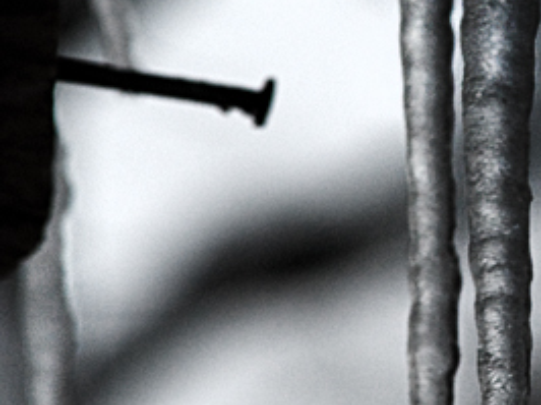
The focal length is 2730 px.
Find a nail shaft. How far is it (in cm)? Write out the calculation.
Location: (169, 86)
Edges: (57, 68), (271, 102)
Span in the image = sqrt((271 - 57)^2 + (102 - 68)^2) = 217 px
Actual span ≈ 4.4 cm
Distance from the camera = focal length * actual span / span in the image = 2730 * 4.4 / 217 = 55.4 cm
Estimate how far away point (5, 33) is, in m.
0.457
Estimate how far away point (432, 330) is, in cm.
66.0
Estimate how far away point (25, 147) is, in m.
0.460
